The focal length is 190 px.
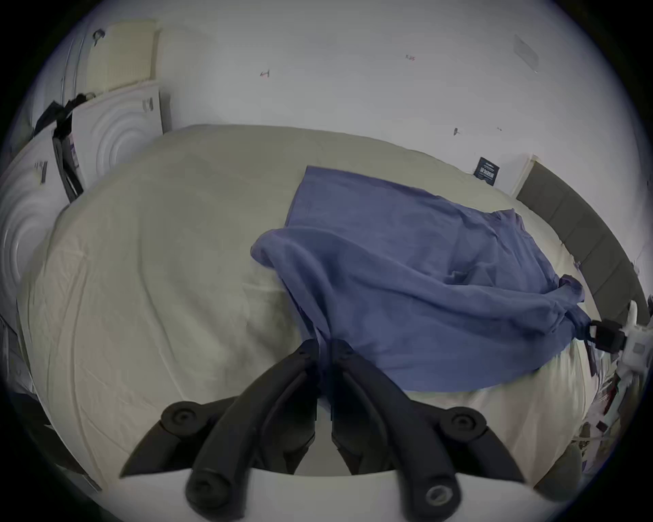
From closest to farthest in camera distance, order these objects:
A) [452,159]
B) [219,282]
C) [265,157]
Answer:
[219,282]
[265,157]
[452,159]

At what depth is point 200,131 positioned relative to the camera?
600 mm

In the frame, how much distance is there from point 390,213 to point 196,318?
26.5cm

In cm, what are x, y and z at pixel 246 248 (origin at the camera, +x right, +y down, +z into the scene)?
(-8.3, -1.4, 18.7)

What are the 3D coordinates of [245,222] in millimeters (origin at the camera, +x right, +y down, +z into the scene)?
(-96, -47, 212)

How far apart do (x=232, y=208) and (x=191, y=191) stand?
10.4 cm

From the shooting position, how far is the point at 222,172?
29.6 cm

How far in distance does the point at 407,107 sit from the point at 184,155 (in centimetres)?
92.1

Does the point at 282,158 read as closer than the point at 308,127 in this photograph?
Yes

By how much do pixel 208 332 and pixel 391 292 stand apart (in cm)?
16.4

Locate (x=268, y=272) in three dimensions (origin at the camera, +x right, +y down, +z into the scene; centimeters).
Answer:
(-5.4, 0.9, 17.3)

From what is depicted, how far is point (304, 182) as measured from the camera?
0.941 feet

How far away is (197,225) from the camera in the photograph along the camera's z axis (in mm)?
199

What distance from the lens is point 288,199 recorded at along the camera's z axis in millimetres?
254

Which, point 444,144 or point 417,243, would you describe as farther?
point 444,144

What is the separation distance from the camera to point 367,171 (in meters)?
0.387

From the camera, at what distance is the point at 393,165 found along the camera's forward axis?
0.476 meters

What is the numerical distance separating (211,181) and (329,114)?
2.460 ft

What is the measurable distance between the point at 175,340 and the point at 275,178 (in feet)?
0.899

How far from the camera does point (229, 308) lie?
14.6 cm

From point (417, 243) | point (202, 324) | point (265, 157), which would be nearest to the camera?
point (202, 324)

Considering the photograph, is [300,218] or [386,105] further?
[386,105]

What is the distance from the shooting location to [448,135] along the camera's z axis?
28.29 inches
